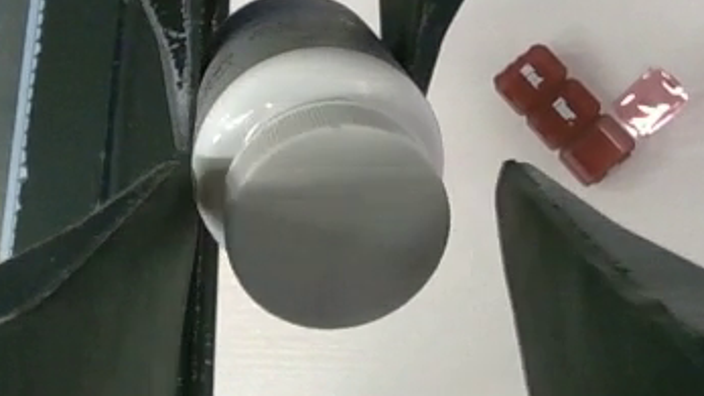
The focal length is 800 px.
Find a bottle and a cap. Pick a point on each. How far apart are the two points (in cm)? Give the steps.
Bottle: pixel (317, 141), depth ≈ 13.2 cm
Cap: pixel (335, 198), depth ≈ 13.5 cm
Offset in the image plane ≈ 1.0 cm
Depth offset = 13.5 - 13.2 = 0.3 cm
Straight-line distance = √(offset in the image plane² + depth offset²) = √(1.0² + 0.3²) = 1.0 cm
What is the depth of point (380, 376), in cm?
46.5
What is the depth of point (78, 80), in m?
0.544
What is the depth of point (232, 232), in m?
0.135
